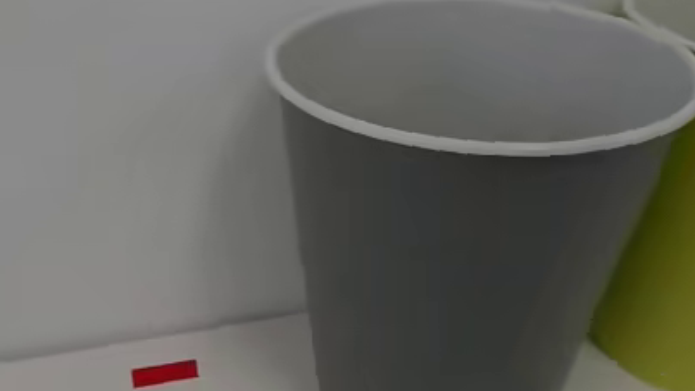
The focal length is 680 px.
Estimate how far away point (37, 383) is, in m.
0.477
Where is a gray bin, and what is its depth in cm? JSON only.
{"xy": [466, 266], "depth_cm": 30.0}
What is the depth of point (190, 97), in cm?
41.8
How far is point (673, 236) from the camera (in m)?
0.399
